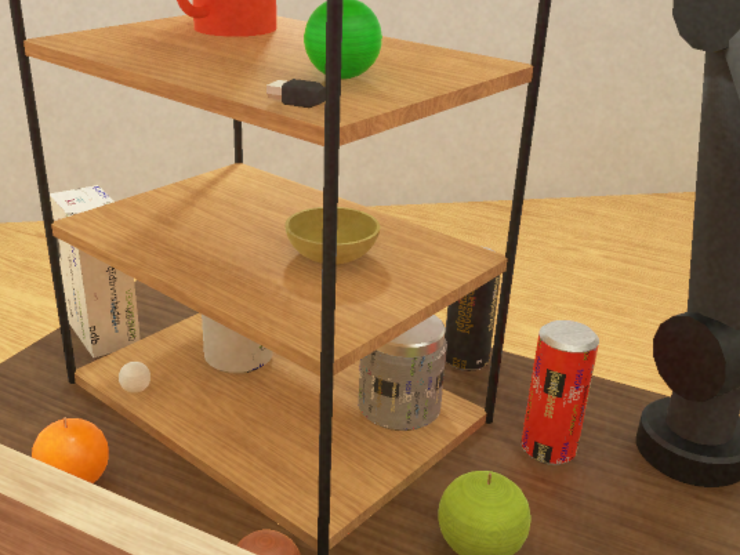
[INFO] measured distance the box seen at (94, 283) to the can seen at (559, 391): 0.50 m
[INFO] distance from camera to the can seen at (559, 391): 0.76 m
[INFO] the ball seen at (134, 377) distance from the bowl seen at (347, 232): 0.27 m
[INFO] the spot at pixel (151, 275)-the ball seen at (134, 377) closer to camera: the spot at pixel (151, 275)
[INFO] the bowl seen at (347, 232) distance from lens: 0.78 m
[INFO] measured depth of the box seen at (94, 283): 0.89 m
